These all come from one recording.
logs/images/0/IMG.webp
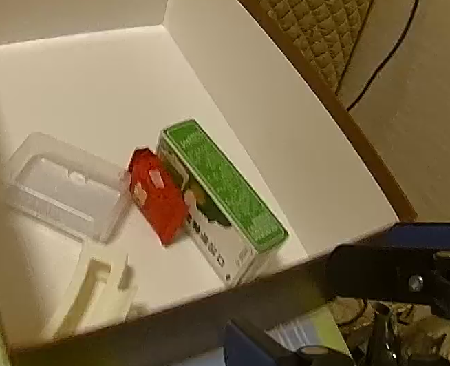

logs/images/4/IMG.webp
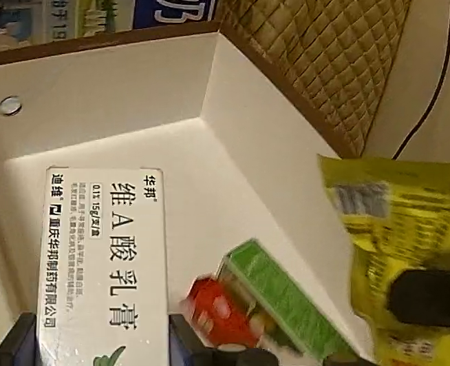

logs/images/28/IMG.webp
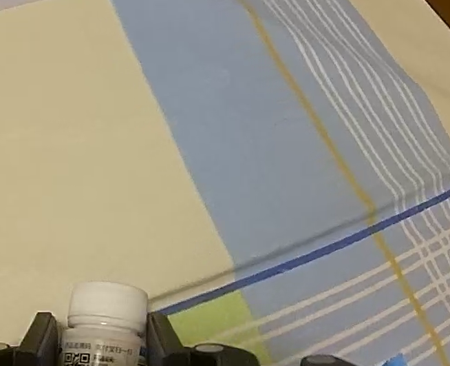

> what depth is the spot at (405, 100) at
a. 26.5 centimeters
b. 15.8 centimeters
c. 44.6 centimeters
a.
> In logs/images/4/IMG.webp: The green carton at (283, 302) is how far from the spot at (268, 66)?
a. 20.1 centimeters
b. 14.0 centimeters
a.
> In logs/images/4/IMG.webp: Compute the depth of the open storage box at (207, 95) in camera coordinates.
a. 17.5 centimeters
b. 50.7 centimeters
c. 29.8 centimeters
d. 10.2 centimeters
b.
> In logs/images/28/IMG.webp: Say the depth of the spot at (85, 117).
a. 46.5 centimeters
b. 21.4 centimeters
b.
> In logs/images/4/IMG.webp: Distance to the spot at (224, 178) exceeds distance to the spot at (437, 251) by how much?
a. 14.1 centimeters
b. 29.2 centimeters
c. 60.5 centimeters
b.
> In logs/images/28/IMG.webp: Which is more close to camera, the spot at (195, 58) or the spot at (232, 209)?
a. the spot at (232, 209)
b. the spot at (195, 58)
a.
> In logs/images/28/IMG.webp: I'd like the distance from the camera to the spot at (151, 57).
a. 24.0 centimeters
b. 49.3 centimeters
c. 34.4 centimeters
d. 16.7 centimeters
a.
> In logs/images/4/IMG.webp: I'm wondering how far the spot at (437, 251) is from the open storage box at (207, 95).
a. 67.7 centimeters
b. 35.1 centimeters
b.
